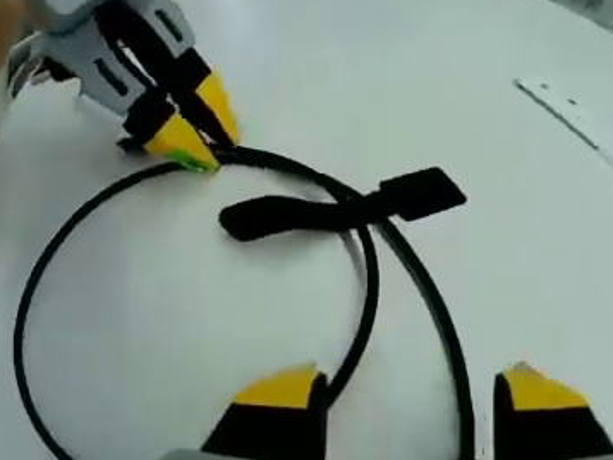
measured depth of point (423, 16) ... 17.2 in
point (464, 229) z distance from camera ... 7.3 in
point (498, 115) depth estimate ... 10.2 in
nearer the camera, point (292, 230) or point (213, 402) ... Point (213, 402)
point (543, 234) distance from viewpoint ... 7.0 in
